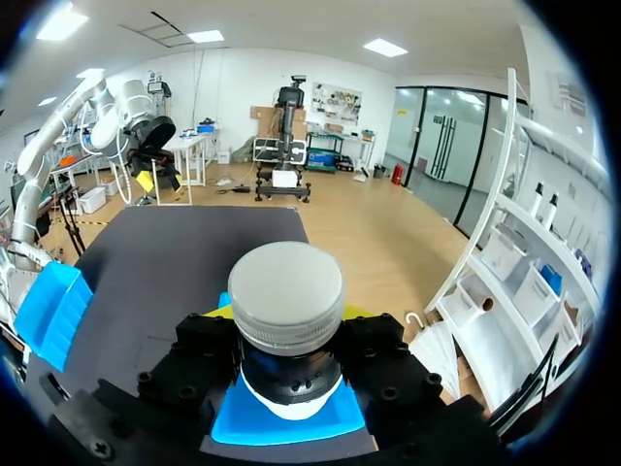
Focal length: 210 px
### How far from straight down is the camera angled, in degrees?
58

